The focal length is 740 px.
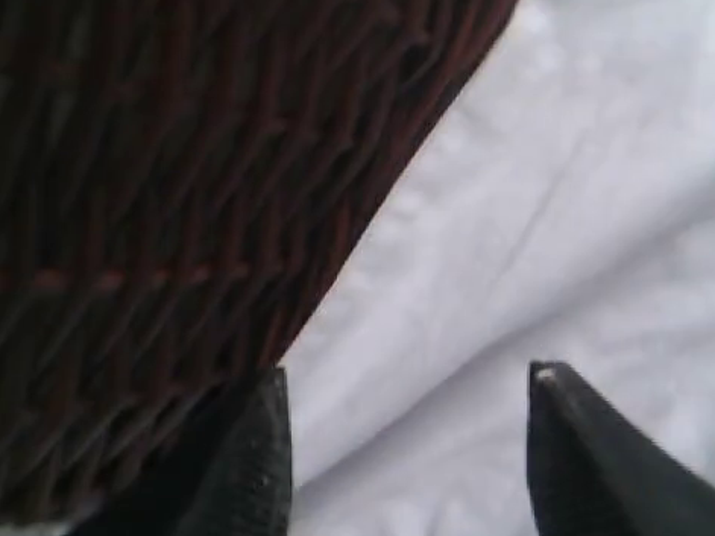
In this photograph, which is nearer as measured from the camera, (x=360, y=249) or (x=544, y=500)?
(x=544, y=500)

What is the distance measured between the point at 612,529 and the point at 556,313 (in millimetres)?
133

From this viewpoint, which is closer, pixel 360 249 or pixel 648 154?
pixel 648 154

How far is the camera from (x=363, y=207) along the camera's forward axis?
248 millimetres

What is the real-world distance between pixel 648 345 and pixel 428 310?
0.216ft

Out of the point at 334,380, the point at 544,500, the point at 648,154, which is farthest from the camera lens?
the point at 334,380

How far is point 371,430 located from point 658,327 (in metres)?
0.10

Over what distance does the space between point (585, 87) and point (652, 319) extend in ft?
0.22

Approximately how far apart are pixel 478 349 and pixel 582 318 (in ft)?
0.11

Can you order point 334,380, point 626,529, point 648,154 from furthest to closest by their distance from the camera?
point 334,380, point 648,154, point 626,529

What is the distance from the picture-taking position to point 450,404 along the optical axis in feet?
0.76

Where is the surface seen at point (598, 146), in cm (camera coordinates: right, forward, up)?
(6.8, 20.5, 3.4)

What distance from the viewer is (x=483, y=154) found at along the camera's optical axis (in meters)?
0.23

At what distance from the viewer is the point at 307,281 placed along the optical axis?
251 millimetres

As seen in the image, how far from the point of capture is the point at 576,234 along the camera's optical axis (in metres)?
0.21

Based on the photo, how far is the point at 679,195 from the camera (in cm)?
19.6

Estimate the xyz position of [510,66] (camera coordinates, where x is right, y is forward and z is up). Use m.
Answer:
(0.047, 0.222, 0.061)

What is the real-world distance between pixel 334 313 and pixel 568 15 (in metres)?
0.12

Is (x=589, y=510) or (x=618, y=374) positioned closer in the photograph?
(x=589, y=510)

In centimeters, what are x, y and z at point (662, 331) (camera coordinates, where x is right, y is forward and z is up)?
(8.2, 19.8, -1.7)

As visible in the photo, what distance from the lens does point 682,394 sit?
0.641 feet

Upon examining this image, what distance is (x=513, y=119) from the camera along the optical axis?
8.65 inches

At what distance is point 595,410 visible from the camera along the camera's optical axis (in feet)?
0.33
